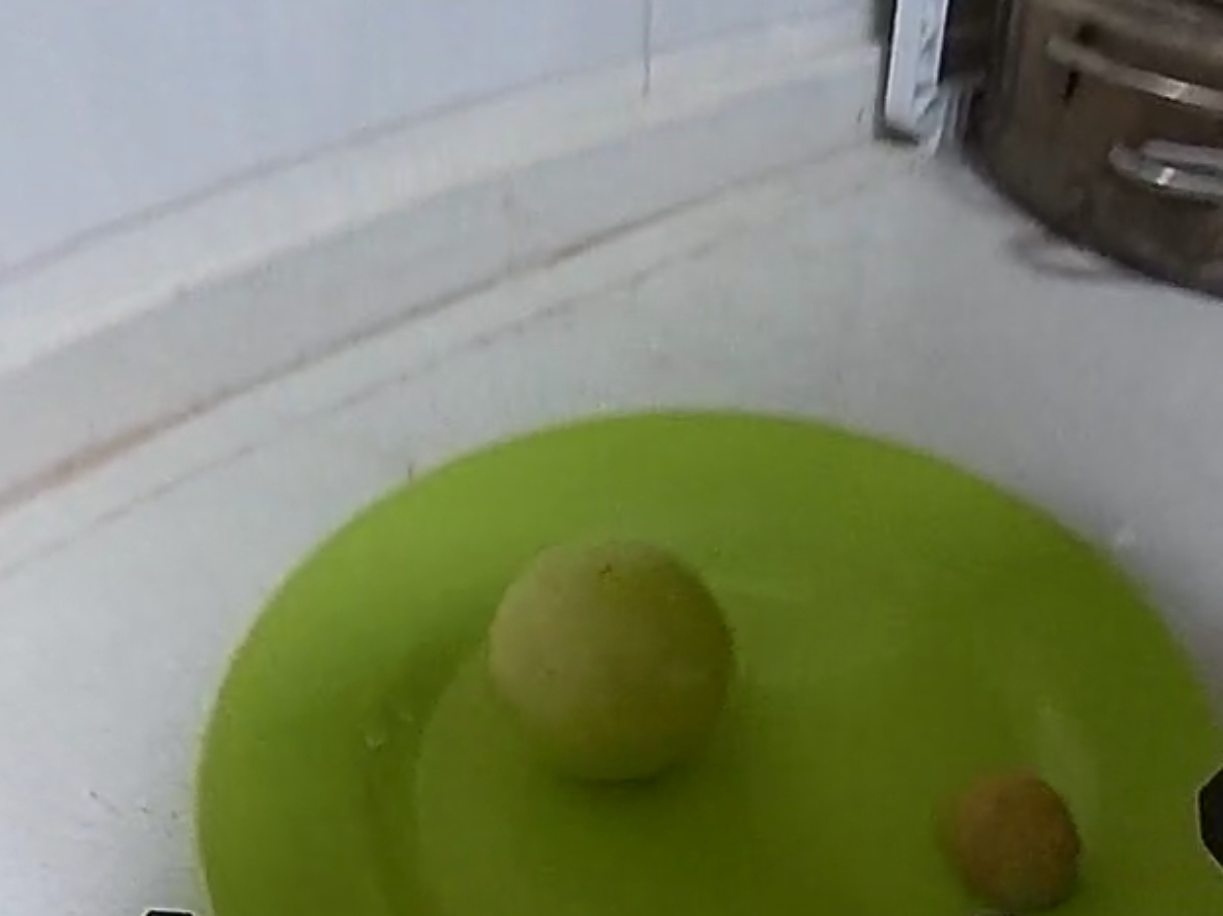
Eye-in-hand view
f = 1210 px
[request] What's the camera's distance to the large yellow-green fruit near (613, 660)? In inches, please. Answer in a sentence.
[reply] By my estimate, the large yellow-green fruit near (613, 660) is 9in from the camera.
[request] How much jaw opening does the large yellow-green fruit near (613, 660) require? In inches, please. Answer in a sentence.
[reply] A gripper closing on the large yellow-green fruit near (613, 660) needs an opening of about 2in.
